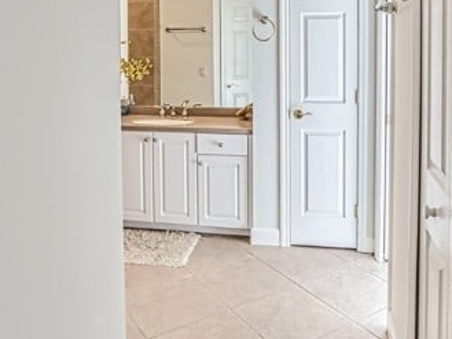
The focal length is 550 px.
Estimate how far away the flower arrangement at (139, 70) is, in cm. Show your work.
Opposite edges: (120, 69), (154, 69)
Real size ≈ 28.0 cm
Size in pixels = 154 - 120 = 34 px
Depth = focal length * real size / size in pixels = 550 * 28.0 / 34 = 452.9 cm
